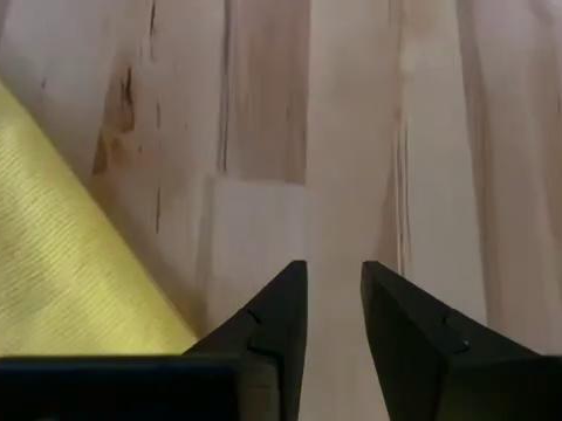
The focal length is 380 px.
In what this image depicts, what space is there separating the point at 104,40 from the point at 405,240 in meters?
0.167

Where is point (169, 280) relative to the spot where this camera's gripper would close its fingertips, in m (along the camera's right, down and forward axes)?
(-0.062, 0.008, 0.046)

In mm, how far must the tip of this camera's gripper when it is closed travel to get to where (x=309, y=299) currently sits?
56

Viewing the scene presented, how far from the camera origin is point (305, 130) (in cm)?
18.3

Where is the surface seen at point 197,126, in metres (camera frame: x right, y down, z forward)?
(-0.037, -0.038, 0.174)

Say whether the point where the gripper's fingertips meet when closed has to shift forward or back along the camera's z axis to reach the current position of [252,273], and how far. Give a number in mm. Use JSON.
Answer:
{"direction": "forward", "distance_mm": 52}

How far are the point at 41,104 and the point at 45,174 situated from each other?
0.043 m

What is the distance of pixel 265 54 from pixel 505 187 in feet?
0.472

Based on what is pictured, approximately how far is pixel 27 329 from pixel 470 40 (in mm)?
259

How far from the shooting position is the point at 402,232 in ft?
0.582

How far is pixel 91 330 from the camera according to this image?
0.426 ft

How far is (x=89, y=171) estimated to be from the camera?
16.0cm

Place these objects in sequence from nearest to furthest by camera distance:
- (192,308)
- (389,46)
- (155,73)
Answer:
1. (192,308)
2. (155,73)
3. (389,46)

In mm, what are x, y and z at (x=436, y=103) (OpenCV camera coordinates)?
(85, -59, 202)

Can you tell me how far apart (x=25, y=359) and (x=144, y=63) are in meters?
0.168

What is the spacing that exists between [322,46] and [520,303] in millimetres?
165

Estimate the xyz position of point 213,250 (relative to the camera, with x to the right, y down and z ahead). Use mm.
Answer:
(-28, 17, 160)

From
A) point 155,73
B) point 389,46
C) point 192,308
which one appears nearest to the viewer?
point 192,308

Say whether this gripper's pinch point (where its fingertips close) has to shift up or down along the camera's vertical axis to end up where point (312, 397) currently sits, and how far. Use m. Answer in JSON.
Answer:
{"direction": "down", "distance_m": 0.055}

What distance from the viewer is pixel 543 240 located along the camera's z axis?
19.0cm

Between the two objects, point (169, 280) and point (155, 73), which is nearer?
point (169, 280)

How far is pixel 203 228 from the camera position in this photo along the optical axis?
0.162 metres

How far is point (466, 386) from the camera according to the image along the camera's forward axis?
5.0 centimetres

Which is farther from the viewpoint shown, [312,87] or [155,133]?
[312,87]

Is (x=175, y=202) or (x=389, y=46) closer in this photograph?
(x=175, y=202)

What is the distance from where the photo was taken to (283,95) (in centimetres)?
18.7

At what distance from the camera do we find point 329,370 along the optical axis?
155 mm
